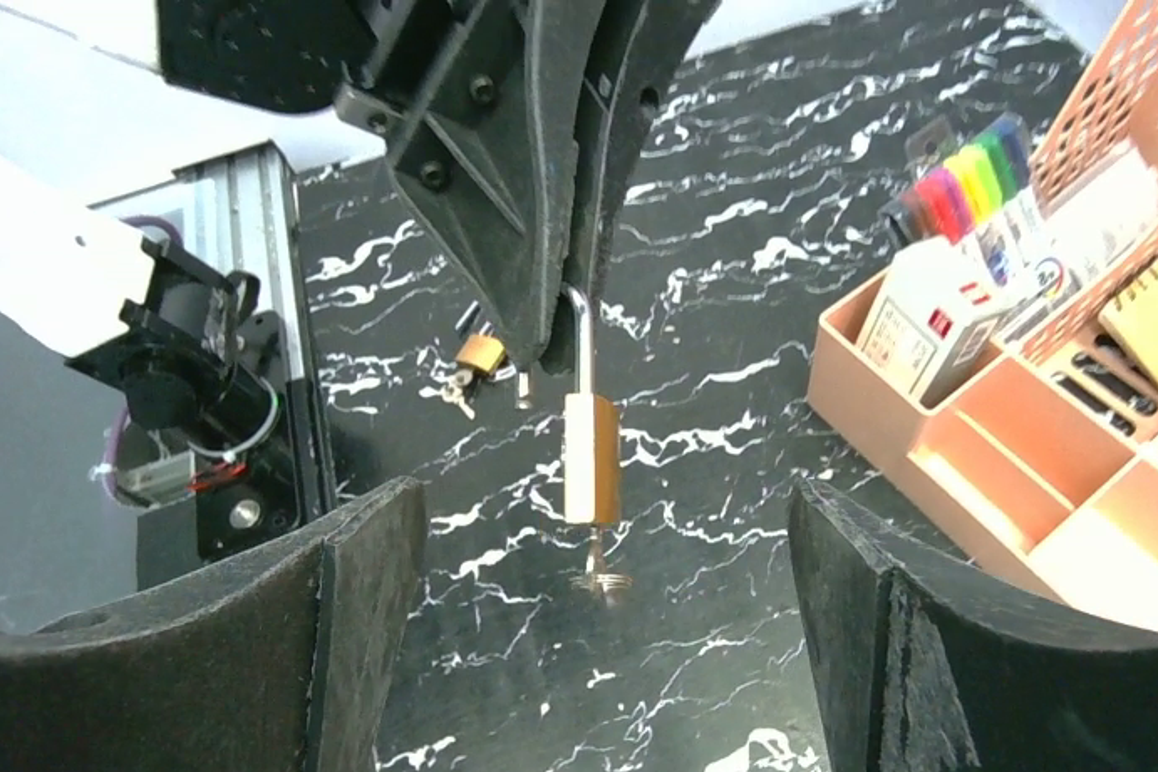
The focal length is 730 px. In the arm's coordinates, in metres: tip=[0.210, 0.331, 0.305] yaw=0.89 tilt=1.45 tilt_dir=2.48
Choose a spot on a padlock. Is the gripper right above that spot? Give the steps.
Padlock: pixel (589, 411)
Spot straight below the gripper: (682, 732)
Offset right in the image ≈ -0.006 m
Offset up in the image ≈ 0.028 m
Image right, in the arm's axes = (cos(yaw), sin(yaw)) = (cos(0.89), sin(0.89)) = (0.629, 0.777)
Image up, in the arm's axes = (-sin(yaw), cos(yaw)) = (-0.777, 0.629)
Move = offset right × image right + offset up × image up = -0.006 × (0.629, 0.777) + 0.028 × (-0.777, 0.629) = (-0.026, 0.013) m
New position = tip + move = (0.210, 0.331) + (-0.026, 0.013) = (0.184, 0.344) m
Distance to move = √((-0.026)² + 0.013²) = 0.029 m
Lined up (within 0.02 m)? 0.029 ≥ 0.02, so no
